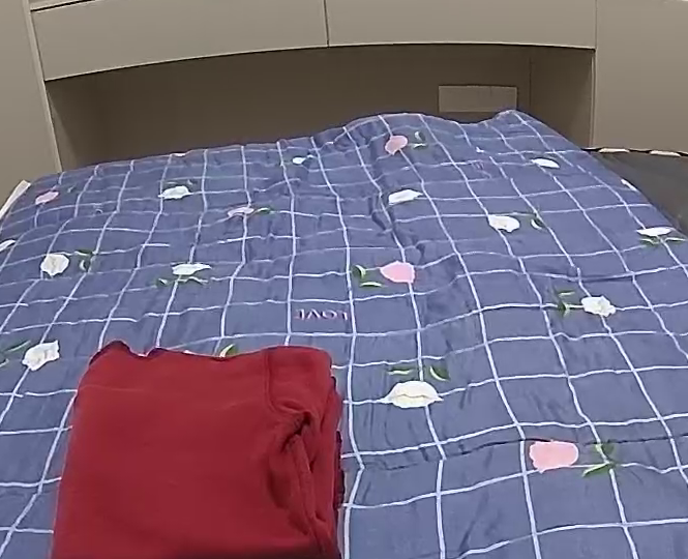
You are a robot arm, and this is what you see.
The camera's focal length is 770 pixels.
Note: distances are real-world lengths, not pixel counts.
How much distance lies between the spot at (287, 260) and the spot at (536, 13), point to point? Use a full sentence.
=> Taking depth into account, the spot at (287, 260) and the spot at (536, 13) are 121.4 cm apart.
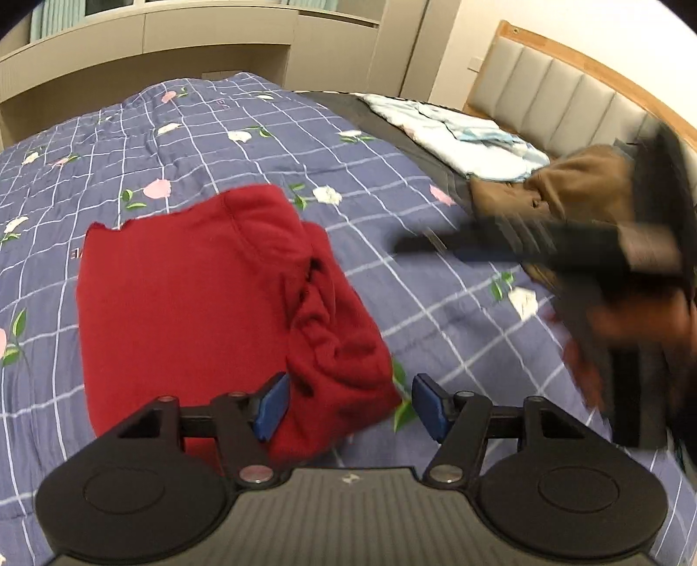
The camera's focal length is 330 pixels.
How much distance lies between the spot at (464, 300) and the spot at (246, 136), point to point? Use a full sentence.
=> Taking depth into account, the spot at (464, 300) and the spot at (246, 136) are 45.1 cm apart.
